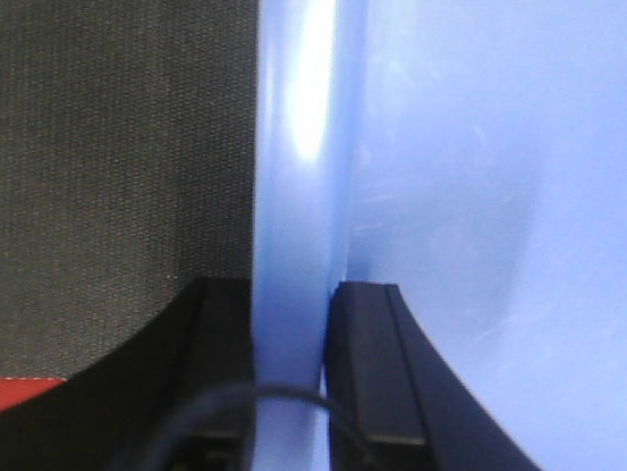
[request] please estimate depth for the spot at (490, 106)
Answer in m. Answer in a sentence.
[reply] I'd estimate 0.138 metres.
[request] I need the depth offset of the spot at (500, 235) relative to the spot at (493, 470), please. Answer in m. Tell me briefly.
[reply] 0.085 metres.
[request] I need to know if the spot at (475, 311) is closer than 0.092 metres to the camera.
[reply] nope
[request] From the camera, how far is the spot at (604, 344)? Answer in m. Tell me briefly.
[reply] 0.156 metres.
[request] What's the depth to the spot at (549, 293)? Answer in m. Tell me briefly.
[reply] 0.155 metres.
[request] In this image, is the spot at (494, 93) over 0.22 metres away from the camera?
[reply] nope
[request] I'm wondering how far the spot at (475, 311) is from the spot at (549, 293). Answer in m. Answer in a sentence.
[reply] It's about 0.020 metres.
